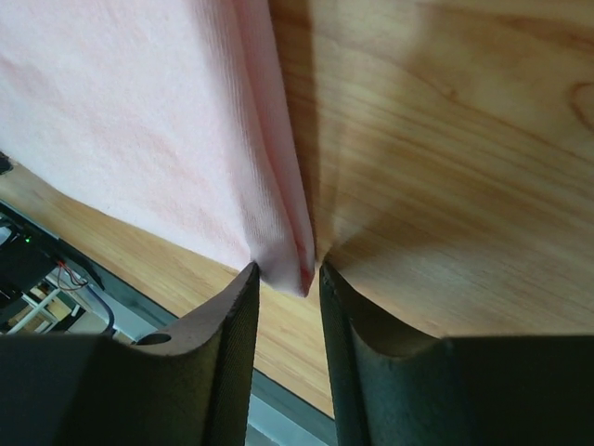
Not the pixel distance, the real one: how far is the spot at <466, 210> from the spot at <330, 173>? 3.8 centimetres
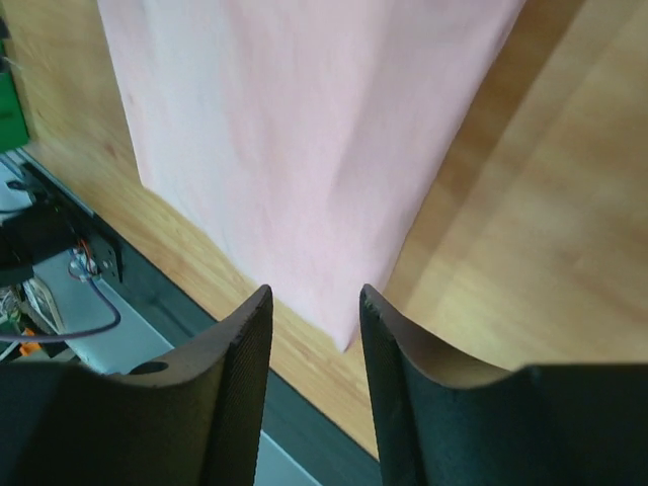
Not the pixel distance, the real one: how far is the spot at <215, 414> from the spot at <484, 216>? 15.5 centimetres
